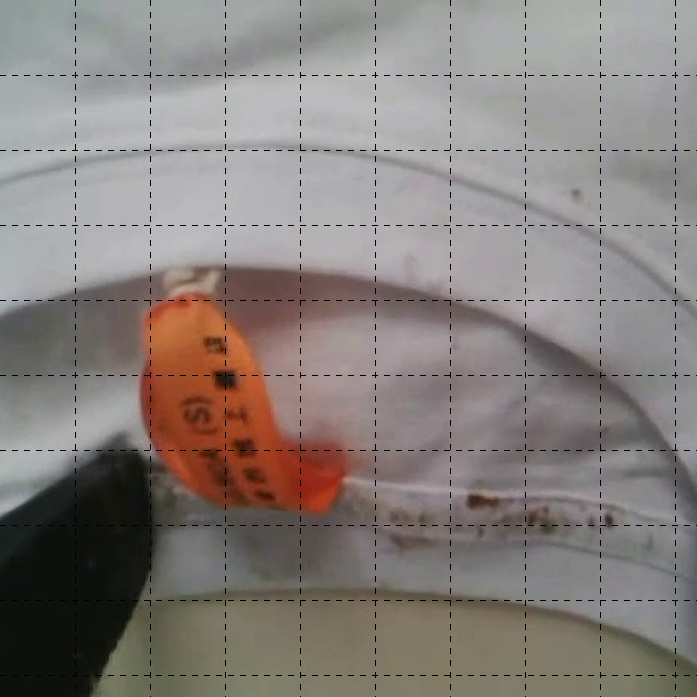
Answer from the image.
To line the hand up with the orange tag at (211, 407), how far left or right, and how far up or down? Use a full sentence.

The in-plane displacement between the gripper axis and the orange tag at (211, 407) amounts to 3.0 centimetres to the left and 2.7 centimetres up.

